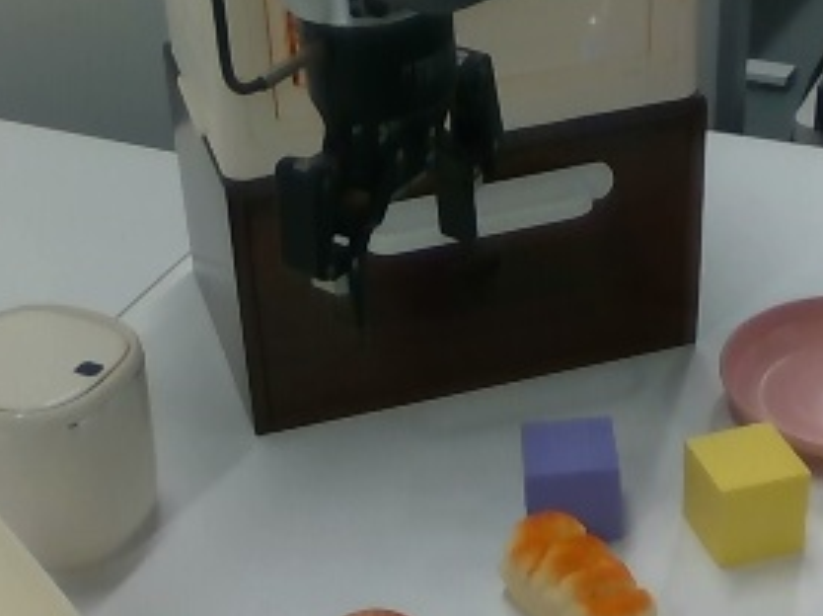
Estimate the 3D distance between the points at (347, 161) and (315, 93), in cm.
3.6
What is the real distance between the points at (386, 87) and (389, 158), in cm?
4.7
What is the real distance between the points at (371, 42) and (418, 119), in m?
0.076
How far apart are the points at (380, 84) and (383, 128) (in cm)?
3.8
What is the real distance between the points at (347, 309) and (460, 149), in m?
0.100
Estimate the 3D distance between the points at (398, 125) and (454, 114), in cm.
7.6
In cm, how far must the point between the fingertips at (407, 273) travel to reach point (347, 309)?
5.6
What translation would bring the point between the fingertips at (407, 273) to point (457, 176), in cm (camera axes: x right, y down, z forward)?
2.7, -5.1, 0.1
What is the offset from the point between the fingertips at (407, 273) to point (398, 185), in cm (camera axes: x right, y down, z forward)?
-0.7, -4.3, -5.0
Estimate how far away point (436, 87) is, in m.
0.853
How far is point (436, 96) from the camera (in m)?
0.855
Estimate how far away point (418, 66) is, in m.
0.840
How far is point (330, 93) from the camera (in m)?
0.854
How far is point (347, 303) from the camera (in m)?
0.906
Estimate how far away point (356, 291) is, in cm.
90.2
